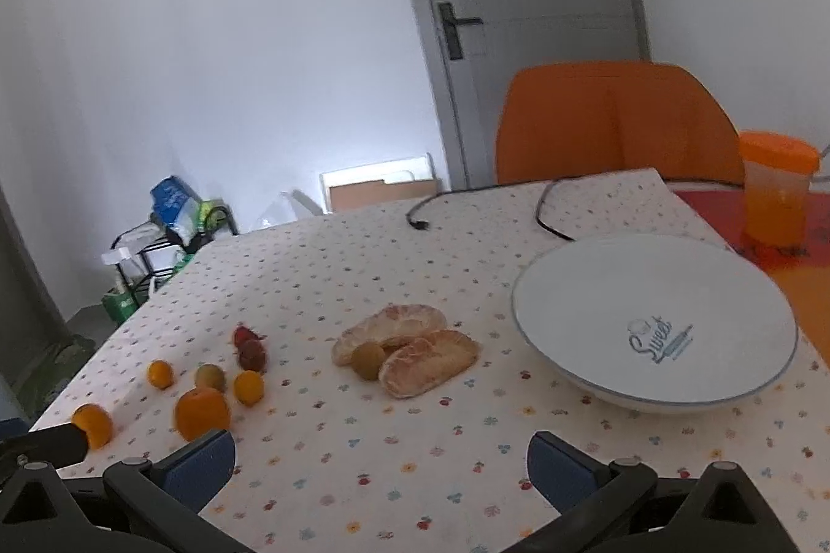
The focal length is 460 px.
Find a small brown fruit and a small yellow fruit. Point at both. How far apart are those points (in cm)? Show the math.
Small brown fruit: pixel (367, 357), depth ≈ 32.1 cm
Small yellow fruit: pixel (248, 388), depth ≈ 32.3 cm
Offset in the image plane ≈ 9.0 cm
Depth offset = 32.3 - 32.1 = 0.2 cm
Straight-line distance = √(offset in the image plane² + depth offset²) = √(9.0² + 0.2²) = 9.0 cm
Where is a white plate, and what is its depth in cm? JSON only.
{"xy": [653, 321], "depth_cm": 29.2}
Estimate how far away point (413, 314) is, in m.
0.347
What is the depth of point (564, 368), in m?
0.235
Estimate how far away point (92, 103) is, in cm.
175.5
